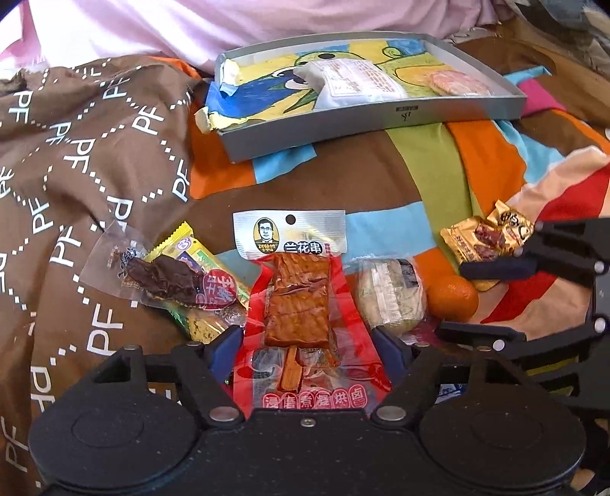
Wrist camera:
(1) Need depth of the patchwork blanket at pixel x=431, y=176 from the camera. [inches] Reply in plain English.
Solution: Estimated at 8.9 inches.
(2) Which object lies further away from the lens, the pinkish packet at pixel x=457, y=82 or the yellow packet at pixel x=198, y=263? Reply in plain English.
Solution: The pinkish packet is further away.
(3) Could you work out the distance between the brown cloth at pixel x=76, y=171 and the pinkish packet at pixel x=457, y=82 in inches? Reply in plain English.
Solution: Somewhere around 15.5 inches.
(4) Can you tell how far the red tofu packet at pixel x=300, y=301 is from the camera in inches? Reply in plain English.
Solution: Depth: 6.0 inches.
